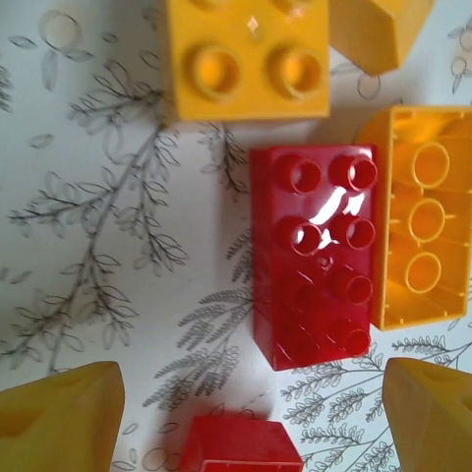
To increase the gap between the small red brick at (238,446) and the long red brick at (317,257) by moving only the small red brick at (238,446), do I sweep it left or right in the image? Answer: left
Turn this picture upside down. Is the long red brick at (317,257) then on the left or right of the small red brick at (238,446)? Answer: left
With y growing downward, would a filter keeping objects whose y is smaller than the y of the small red brick at (238,446) keep the upturned yellow brick at (424,216)? Answer: yes
If the photo is revealed on screen with an upward wipe, which of the small red brick at (238,446) or the long red brick at (317,257) shows up first? Answer: the small red brick
Of the two upright gridlines in a rule-of-thirds overlay, which one, right or left, is more distant from the upturned yellow brick at (424,216)? Answer: left
